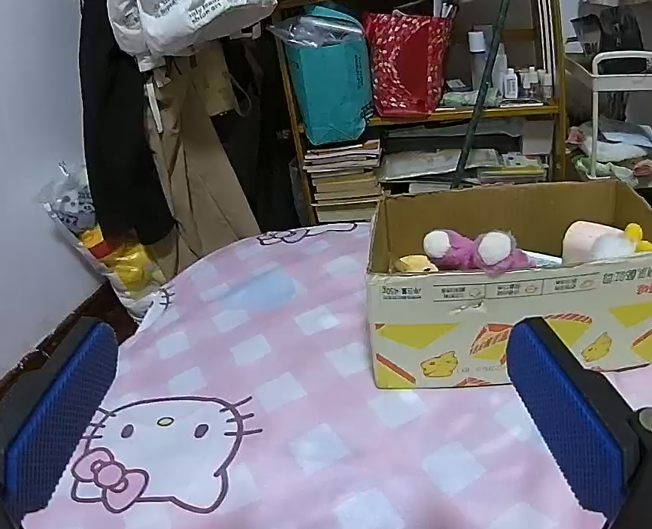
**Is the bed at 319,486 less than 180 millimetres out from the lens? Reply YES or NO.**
NO

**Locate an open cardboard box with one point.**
457,312

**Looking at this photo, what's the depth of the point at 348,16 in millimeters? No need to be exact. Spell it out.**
nine hundred sixty-nine millimetres

